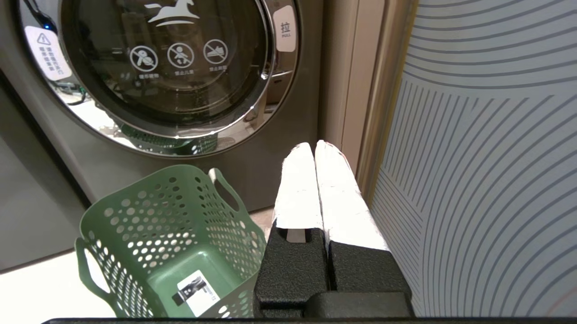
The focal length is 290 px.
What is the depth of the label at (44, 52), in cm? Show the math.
Actual size ≈ 5.0 cm
Edge pixels: (34, 57), (59, 46)
Apparent size = √((59 - 34)² + (57 - 46)²) = 27 px
Depth = focal length · actual size / apparent size = 290 · 5.0 / 27 = 53.7 cm
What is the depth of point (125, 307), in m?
0.549
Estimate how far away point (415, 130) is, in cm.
39.2
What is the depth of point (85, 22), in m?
0.530
